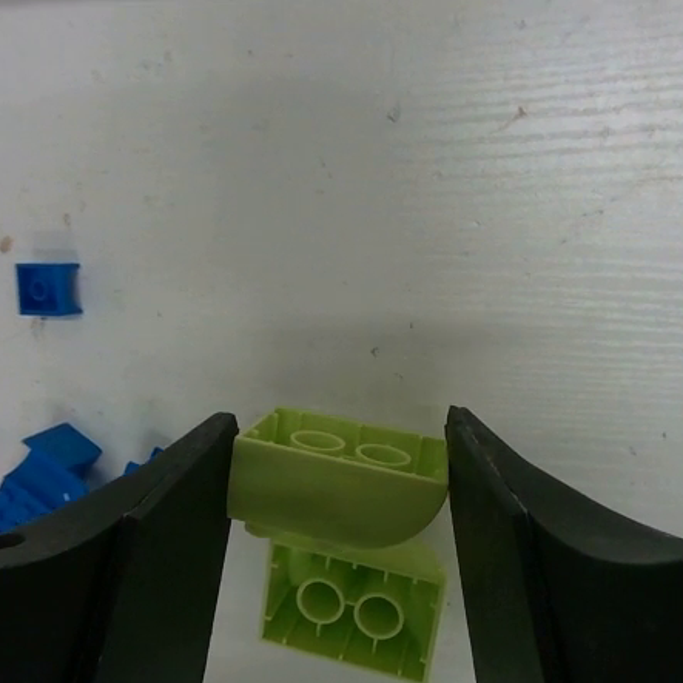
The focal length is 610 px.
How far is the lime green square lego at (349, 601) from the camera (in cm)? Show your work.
True span ≈ 4.6 cm
Edge pixels: (267, 588), (438, 617)
Apparent span = √((438 - 267)² + (617 - 588)²) = 173 px
Depth = focal length × true span / apparent span = 610 × 4.6 / 173 = 16.2 cm
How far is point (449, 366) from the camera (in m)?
0.168
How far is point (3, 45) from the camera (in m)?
0.183
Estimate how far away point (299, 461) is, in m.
0.141
